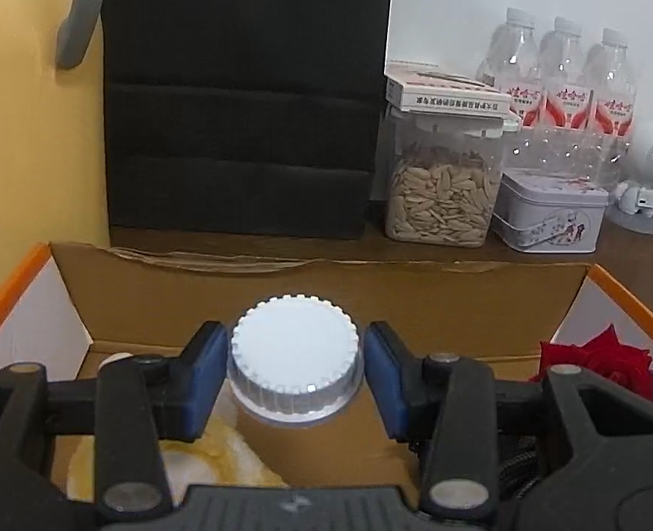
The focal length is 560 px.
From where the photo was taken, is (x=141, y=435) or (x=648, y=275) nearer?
(x=141, y=435)

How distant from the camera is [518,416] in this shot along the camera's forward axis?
4.02 inches

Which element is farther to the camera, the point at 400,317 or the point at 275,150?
the point at 275,150

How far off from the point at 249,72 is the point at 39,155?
194mm

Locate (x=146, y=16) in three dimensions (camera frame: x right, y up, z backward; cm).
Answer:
(-14.9, 20.4, -41.4)

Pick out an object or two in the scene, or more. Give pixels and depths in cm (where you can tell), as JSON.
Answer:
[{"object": "open cardboard box", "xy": [317, 295]}, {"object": "white ribbed cap", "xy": [296, 355], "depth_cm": 14.8}, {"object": "tin", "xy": [552, 213], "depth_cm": 49.9}, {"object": "black paper bag", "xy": [249, 41], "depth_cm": 42.8}, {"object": "seed jar", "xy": [440, 176], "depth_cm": 47.8}, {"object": "yellow thermos jug", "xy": [18, 71], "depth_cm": 28.7}]

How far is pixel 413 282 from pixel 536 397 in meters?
0.210

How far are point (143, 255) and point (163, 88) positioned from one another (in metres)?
0.210

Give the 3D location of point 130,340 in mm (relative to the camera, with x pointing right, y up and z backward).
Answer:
(-114, -46, -312)

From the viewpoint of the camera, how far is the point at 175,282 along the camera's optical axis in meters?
0.297

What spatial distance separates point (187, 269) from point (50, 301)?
7.7 centimetres

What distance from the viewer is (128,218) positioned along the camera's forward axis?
0.480 m

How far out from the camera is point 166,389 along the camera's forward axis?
107 mm

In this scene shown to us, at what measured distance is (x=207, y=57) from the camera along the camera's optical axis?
43.2 cm

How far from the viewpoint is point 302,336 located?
0.153 m

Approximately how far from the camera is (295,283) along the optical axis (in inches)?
11.98

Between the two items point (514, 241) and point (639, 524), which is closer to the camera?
point (639, 524)

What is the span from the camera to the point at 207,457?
148 millimetres
